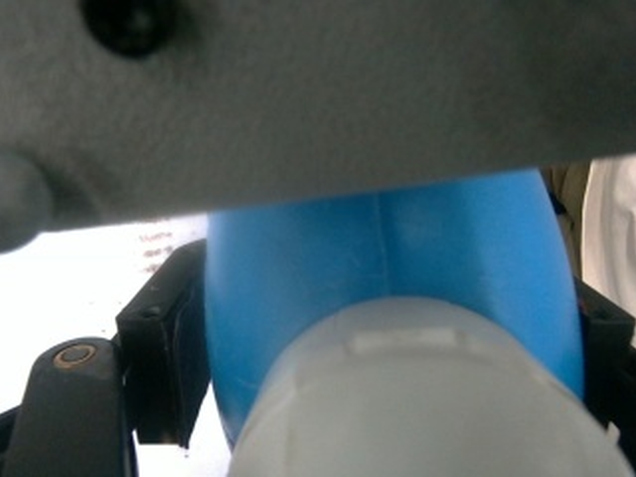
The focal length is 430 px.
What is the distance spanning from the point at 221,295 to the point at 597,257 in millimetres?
387

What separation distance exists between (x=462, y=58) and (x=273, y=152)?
2.0 cm

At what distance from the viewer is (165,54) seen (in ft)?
0.144

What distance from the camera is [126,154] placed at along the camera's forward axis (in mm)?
44

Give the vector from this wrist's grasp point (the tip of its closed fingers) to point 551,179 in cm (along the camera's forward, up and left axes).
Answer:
(30.6, 6.4, -21.8)

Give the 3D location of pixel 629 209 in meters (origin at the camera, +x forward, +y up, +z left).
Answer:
(0.342, 0.023, -0.245)

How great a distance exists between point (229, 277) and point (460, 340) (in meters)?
0.041

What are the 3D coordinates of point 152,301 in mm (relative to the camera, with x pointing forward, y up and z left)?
(84, -12, 33)

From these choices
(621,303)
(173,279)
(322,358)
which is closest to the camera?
(322,358)

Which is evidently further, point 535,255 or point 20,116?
point 535,255

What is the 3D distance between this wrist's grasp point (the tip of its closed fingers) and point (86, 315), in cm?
27.8

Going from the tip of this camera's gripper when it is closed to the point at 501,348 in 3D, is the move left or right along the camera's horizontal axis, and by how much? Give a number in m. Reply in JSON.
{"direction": "right", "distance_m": 0.019}

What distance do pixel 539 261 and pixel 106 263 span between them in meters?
0.307

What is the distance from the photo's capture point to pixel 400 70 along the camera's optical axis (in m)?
0.040

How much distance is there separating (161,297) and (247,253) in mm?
23

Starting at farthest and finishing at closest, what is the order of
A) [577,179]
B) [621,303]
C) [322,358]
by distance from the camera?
[577,179] > [621,303] > [322,358]

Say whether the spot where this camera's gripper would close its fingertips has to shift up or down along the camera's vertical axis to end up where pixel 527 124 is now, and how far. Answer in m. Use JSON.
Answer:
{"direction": "up", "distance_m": 0.019}

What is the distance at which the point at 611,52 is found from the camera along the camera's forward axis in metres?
0.041

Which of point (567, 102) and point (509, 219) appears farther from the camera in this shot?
point (509, 219)

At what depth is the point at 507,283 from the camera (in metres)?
0.074

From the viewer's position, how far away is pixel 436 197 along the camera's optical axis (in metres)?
0.072

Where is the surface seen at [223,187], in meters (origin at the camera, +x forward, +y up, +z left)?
(0.046, 0.005, 0.010)

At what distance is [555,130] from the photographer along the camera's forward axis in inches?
1.72

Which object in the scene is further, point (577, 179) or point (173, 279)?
point (577, 179)

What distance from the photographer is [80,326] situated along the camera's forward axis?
31.9cm

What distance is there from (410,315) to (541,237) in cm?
3.1

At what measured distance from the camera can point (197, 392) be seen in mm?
87
